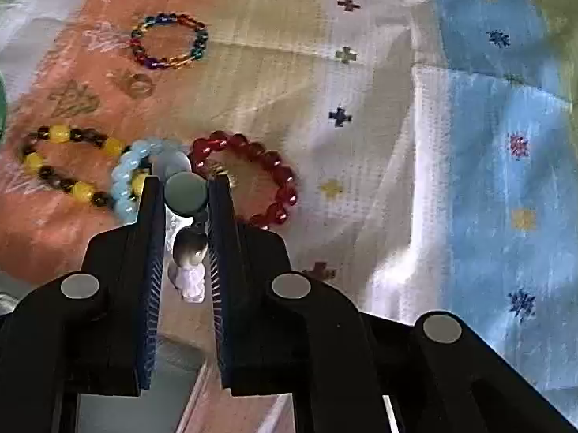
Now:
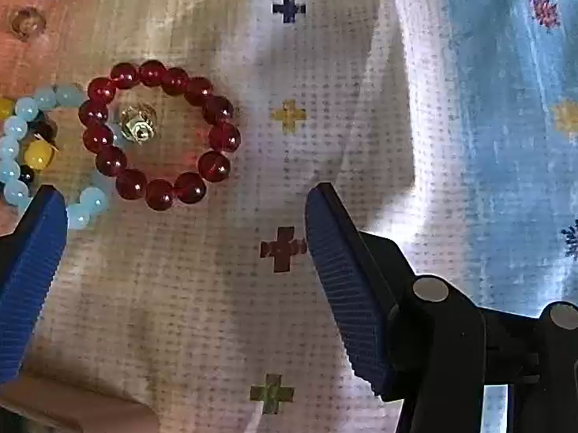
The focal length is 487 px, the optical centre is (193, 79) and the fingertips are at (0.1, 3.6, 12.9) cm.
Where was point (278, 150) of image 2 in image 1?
[321, 210]
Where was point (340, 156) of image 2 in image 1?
[363, 221]
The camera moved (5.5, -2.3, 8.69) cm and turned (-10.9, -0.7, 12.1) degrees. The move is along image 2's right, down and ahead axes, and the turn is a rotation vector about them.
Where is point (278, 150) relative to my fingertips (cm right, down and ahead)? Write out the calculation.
Same point in image 1: (321, 210)
Lens distortion: too large to triangulate
Estimated depth: about 20.4 cm
Right of the camera = (x - centre x) * depth / focal length = (278 - 193) * 20.4 / 487 = 3.6 cm
Down from the camera = (y - centre y) * depth / focal length = (150 - 79) * 20.4 / 487 = 3.0 cm
Offset = (right, down, depth) - fingertips = (3.6, 3.0, 20.4) - (0.1, 3.6, 12.9) = (3.5, -0.6, 7.5) cm
Would closing now pinch that exact spot? no
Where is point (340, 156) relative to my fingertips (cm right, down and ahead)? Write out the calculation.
Same point in image 1: (363, 221)
Lens distortion: too large to triangulate
Estimated depth: about 19.6 cm
Right of the camera: about 6.2 cm
Down from the camera: about 3.2 cm
Offset = (right, down, depth) - fingertips = (6.2, 3.2, 19.6) - (0.1, 3.6, 12.9) = (6.1, -0.4, 6.7) cm
Would closing now pinch that exact spot? no
